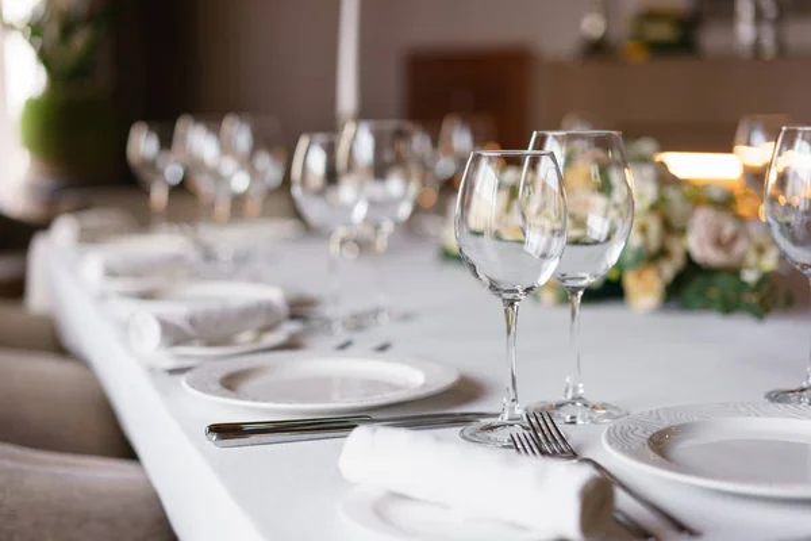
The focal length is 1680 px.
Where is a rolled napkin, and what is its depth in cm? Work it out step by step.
Pixel: (481, 480)
Edge pixels: (343, 448), (611, 510)
Size in pixels = √((611 − 343)² + (510 − 448)²) = 275 px
Actual size ≈ 16.4 cm
Distance from the camera = focal length × actual size / size in pixels = 1680 × 16.4 / 275 = 100.2 cm
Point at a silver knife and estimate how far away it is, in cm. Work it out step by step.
Pixel: (327, 428)
Edge pixels: (206, 436), (495, 414)
Size in pixels = √((495 − 206)² + (436 − 414)²) = 290 px
Actual size ≈ 21.0 cm
Distance from the camera = focal length × actual size / size in pixels = 1680 × 21.0 / 290 = 121.7 cm
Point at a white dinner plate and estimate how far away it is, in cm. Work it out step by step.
Pixel: (319, 382)
Edge pixels: (184, 382), (457, 379)
Size in pixels = √((457 − 184)² + (382 − 379)²) = 273 px
Actual size ≈ 22.5 cm
Distance from the camera = focal length × actual size / size in pixels = 1680 × 22.5 / 273 = 138.5 cm
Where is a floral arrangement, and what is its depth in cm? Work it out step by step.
Pixel: (683, 246)
Edge pixels: (448, 227), (777, 263)
Size in pixels = √((777 − 448)² + (263 − 227)²) = 331 px
Actual size ≈ 35.2 cm
Distance from the camera = focal length × actual size / size in pixels = 1680 × 35.2 / 331 = 178.7 cm
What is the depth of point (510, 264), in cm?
118.8
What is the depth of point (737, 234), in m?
1.755
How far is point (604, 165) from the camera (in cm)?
130.0
